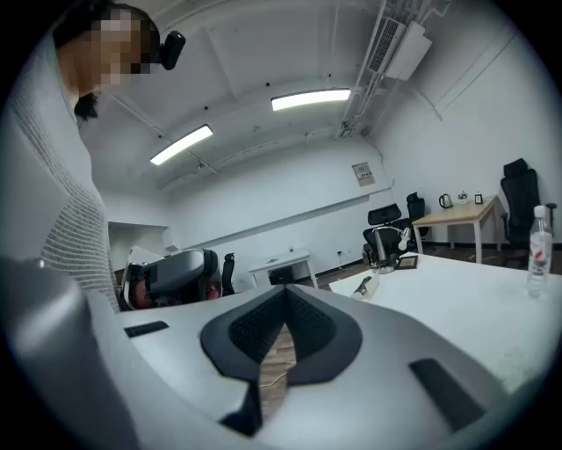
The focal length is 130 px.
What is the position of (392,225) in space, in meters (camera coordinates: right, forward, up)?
(1.043, 1.095, -0.036)

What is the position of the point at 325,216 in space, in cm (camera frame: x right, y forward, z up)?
(86.9, 282.2, 11.2)

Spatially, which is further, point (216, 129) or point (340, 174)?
point (340, 174)

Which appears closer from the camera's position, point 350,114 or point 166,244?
point 350,114

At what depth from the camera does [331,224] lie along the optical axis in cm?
280.3

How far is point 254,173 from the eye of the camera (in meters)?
2.91

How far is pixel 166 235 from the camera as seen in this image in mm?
2883

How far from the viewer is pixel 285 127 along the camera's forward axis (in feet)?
8.13

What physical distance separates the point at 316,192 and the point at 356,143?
171.0cm

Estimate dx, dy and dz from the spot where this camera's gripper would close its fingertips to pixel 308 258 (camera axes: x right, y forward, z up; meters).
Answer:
(0.349, 1.795, -0.494)

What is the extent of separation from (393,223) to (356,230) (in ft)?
5.72

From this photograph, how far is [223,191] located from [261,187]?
36.78 inches

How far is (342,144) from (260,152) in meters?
1.98

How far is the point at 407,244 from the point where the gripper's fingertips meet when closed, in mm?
854

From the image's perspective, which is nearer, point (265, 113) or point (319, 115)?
point (265, 113)

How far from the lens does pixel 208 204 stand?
9.683ft

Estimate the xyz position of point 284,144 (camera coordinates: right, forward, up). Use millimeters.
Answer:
(-13, 2770, 1757)

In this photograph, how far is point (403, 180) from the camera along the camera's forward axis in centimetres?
222.9

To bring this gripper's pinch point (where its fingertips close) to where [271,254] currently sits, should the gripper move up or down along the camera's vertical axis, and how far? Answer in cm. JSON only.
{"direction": "down", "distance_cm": 66.2}

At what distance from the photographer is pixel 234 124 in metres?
2.04

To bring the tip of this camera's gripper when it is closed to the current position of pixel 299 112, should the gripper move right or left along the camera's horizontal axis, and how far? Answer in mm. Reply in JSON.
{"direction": "right", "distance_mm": 269}

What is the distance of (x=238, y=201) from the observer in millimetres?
2899

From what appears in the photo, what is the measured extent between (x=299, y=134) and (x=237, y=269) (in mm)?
3274

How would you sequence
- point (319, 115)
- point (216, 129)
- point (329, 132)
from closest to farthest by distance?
point (216, 129) < point (319, 115) < point (329, 132)

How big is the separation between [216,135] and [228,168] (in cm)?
90.4

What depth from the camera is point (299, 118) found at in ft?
7.55

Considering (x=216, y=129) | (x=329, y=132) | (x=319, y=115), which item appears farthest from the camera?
(x=329, y=132)
